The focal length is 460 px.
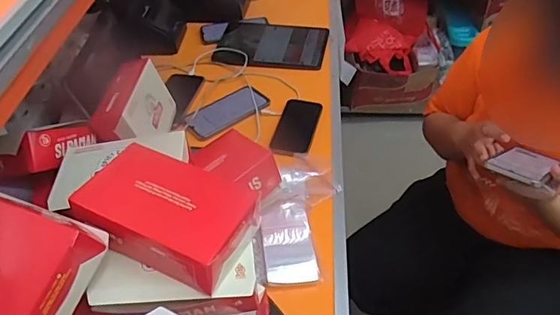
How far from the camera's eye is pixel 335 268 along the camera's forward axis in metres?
0.66

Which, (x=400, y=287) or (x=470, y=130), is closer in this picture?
(x=470, y=130)

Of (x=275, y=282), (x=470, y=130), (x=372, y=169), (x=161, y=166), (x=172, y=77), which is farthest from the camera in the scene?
(x=372, y=169)

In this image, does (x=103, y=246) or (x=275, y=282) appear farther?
(x=275, y=282)

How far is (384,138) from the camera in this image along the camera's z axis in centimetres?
230.0

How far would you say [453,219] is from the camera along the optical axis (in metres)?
1.12

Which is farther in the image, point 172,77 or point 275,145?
point 172,77

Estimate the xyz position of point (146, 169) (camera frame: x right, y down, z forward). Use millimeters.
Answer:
(-150, 14, 523)

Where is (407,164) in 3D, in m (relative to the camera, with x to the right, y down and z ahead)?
(0.631, 0.035, 2.307)

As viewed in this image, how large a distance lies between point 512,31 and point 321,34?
0.42 metres

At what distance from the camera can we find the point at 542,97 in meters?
0.77

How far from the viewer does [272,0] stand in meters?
1.24

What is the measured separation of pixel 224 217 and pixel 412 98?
1629mm

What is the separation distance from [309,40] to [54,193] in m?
0.66

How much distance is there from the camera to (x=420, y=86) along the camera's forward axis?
190.0cm

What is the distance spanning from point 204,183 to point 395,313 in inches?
34.50

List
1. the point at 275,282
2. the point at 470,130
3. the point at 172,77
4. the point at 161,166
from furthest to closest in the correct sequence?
the point at 172,77
the point at 470,130
the point at 275,282
the point at 161,166

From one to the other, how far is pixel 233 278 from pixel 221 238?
0.06 metres

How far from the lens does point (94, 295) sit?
484mm

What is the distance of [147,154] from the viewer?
0.54 m

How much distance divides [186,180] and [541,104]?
60.9 cm

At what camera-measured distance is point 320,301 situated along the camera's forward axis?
631 mm

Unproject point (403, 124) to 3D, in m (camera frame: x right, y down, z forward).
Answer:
(0.592, -0.160, 2.229)
